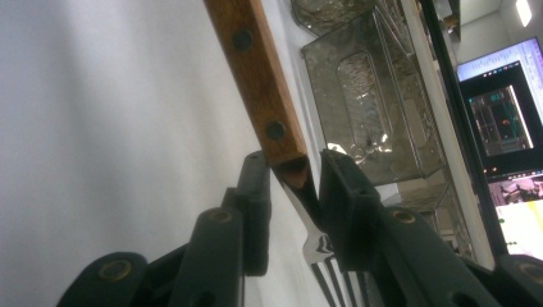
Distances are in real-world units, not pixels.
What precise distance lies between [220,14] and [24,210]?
80 millimetres

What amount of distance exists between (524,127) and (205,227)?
2.123 metres

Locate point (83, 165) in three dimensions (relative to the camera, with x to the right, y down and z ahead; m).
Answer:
(-0.066, 0.004, 0.097)

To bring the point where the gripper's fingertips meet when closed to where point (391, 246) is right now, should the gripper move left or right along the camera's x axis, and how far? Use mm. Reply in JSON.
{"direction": "right", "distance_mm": 18}

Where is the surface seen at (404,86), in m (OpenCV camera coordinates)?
(0.217, -0.110, 0.453)

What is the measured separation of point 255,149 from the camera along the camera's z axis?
0.591 feet

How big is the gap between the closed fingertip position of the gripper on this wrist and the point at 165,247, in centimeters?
6.1

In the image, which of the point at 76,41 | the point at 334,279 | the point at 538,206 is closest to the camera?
the point at 76,41

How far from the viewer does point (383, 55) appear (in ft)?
0.755

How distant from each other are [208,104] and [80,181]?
7.7cm

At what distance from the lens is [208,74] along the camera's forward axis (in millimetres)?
161

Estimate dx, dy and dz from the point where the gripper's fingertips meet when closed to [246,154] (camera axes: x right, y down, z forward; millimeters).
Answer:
(-24, -6, 59)

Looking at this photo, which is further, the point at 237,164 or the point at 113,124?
the point at 237,164

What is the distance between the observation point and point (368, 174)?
0.787 ft

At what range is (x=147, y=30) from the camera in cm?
13.4

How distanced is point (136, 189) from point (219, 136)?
5.8 cm

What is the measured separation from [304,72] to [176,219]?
201 millimetres

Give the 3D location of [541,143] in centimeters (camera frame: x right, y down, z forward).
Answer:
(151.3, -5.4, 155.2)

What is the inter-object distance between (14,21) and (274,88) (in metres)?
0.090

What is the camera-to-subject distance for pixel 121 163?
0.108 meters

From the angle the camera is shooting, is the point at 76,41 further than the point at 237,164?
No

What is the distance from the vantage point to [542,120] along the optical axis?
1.549 meters

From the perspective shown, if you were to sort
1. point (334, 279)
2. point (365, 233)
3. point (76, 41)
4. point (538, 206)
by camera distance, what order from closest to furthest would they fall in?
point (365, 233) → point (76, 41) → point (334, 279) → point (538, 206)

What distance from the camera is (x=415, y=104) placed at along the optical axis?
44.7 cm

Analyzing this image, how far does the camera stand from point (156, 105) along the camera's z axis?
0.127 meters

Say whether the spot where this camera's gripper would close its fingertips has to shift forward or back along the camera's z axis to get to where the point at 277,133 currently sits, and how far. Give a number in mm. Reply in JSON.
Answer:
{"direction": "back", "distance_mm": 29}

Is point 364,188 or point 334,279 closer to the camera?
point 364,188
